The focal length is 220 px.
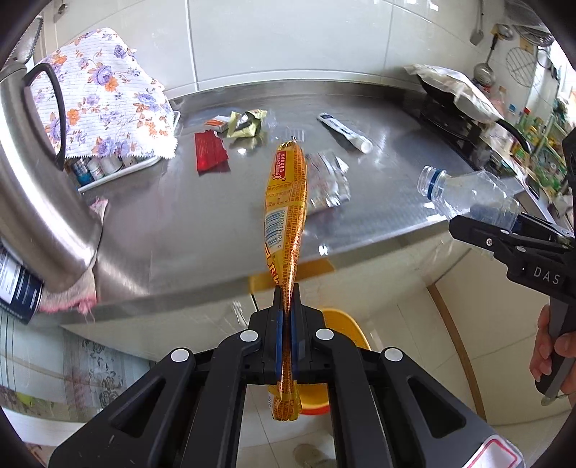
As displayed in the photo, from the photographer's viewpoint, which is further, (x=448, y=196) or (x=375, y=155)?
(x=375, y=155)

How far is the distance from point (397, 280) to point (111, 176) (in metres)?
0.688

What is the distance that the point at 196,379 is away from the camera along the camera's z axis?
2.44 inches

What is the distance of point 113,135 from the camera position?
27.7 cm

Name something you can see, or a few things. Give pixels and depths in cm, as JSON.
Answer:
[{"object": "red wrapper", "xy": [211, 153], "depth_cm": 33.5}, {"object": "yellow-green wrapper", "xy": [248, 122], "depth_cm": 36.7}, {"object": "silver packet", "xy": [327, 179], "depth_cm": 23.5}, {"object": "long orange snack wrapper", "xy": [286, 201], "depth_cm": 13.6}, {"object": "small orange-white box", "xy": [216, 124], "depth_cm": 39.4}]

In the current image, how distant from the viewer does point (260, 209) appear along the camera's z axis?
275mm

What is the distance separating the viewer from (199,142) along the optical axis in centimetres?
36.4

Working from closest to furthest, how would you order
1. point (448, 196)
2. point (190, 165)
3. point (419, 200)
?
point (448, 196) → point (419, 200) → point (190, 165)

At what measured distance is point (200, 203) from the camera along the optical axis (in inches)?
11.13

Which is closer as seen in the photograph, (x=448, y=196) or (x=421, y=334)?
(x=448, y=196)

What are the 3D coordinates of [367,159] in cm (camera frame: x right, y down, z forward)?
(14.1, -13.4, 35.2)

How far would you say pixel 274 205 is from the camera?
0.451ft

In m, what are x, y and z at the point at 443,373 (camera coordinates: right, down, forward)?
(0.778, 0.681, 0.722)

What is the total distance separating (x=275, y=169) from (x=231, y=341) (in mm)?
121

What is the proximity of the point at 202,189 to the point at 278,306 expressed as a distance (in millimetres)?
255

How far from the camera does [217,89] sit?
48.6 cm

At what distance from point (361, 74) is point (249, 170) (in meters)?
0.564

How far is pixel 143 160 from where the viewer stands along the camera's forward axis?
0.323 m
